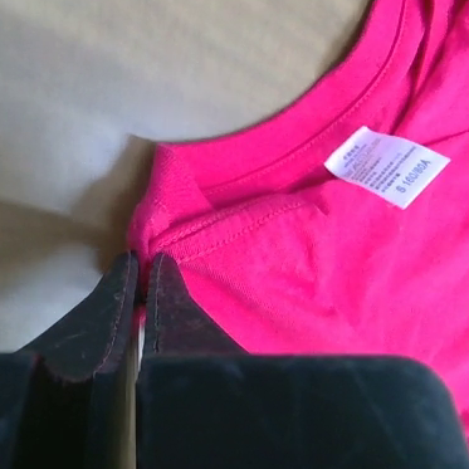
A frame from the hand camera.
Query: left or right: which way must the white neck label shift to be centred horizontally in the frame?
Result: Left
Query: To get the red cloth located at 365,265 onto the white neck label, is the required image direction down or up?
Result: Up
